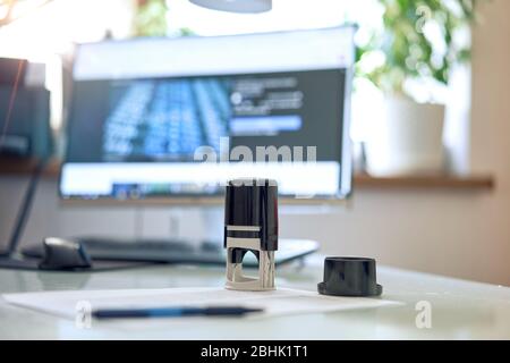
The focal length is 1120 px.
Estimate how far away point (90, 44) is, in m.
1.753
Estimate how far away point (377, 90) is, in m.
1.963
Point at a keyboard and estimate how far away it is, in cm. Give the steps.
Pixel: (177, 251)
Endpoints: (25, 248), (317, 248)
Size in the image = 317 − 25 = 292 px
Actual size ≈ 41.0 cm
Depth = focal length × actual size / size in the image = 1120 × 41.0 / 292 = 157.3 cm
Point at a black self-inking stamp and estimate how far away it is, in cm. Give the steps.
Pixel: (251, 231)
Endpoints: (249, 289), (252, 179)
Size in the image = √((252 − 249)² + (289 − 179)²) = 110 px
Actual size ≈ 11.2 cm
Depth = focal length × actual size / size in the image = 1120 × 11.2 / 110 = 114.0 cm
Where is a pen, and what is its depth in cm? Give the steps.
Pixel: (173, 311)
Endpoints: (92, 313), (262, 309)
Size in the image = √((262 − 92)² + (313 − 309)²) = 170 px
Actual size ≈ 14.9 cm
Depth = focal length × actual size / size in the image = 1120 × 14.9 / 170 = 98.2 cm
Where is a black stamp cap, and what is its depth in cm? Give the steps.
Pixel: (349, 277)
Endpoints: (324, 276), (375, 278)
Size in the image = √((375 − 324)² + (278 − 276)²) = 51 px
Actual size ≈ 5.0 cm
Depth = focal length × actual size / size in the image = 1120 × 5.0 / 51 = 109.8 cm
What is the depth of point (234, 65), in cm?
164.1
